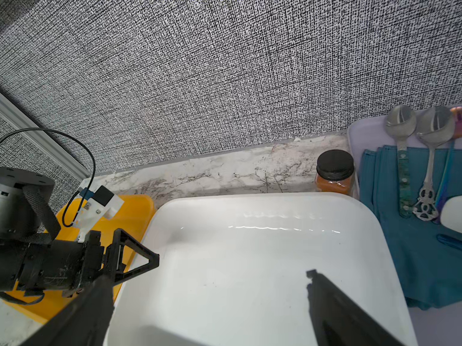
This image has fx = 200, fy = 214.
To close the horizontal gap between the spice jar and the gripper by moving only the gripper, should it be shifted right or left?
right

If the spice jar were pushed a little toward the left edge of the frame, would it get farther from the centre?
no

